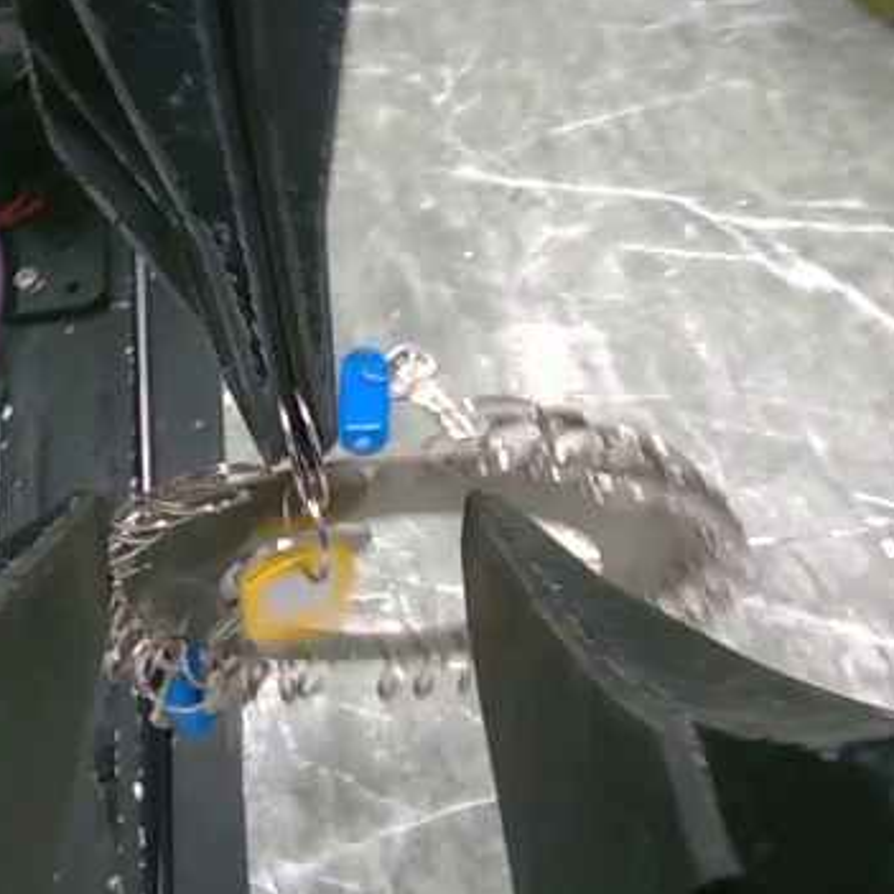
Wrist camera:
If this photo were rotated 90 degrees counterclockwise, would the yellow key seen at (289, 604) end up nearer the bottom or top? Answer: bottom
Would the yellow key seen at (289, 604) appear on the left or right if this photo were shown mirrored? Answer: right
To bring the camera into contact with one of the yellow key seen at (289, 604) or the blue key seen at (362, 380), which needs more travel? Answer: the blue key
